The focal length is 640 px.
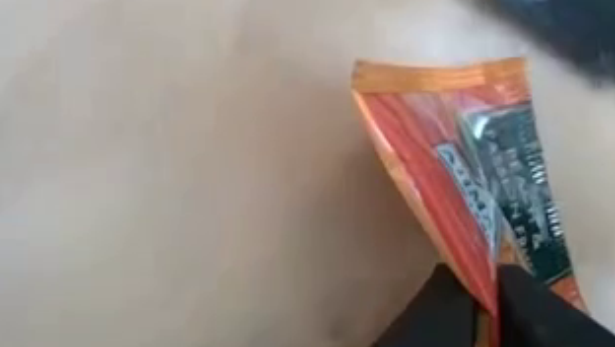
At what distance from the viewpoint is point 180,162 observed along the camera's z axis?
79 millimetres

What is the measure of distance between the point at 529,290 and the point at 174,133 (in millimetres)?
51

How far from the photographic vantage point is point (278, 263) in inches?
3.34

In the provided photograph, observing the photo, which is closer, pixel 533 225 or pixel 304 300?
pixel 304 300

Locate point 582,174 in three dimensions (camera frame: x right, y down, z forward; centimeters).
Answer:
(6.7, 0.0, 14.7)

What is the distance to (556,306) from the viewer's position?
3.15 inches

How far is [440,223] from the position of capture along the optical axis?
8.5 cm

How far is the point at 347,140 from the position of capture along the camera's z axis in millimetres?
97

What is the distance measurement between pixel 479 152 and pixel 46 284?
6.8 centimetres

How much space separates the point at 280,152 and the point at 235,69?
1.2cm

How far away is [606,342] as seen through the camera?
0.069m

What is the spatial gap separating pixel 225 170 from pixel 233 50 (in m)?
0.016

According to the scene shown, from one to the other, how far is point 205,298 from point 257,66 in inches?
1.24

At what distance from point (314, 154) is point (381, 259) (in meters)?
0.020

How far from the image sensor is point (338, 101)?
9.7 centimetres

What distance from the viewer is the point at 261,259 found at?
0.274 ft

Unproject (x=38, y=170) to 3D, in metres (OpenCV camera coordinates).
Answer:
(-0.027, 0.000, 0.070)

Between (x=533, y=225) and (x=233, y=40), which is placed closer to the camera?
(x=233, y=40)

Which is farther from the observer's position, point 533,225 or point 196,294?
point 533,225

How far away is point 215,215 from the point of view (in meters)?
0.081

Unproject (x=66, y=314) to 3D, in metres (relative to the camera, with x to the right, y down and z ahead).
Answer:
(-0.024, 0.014, 0.068)
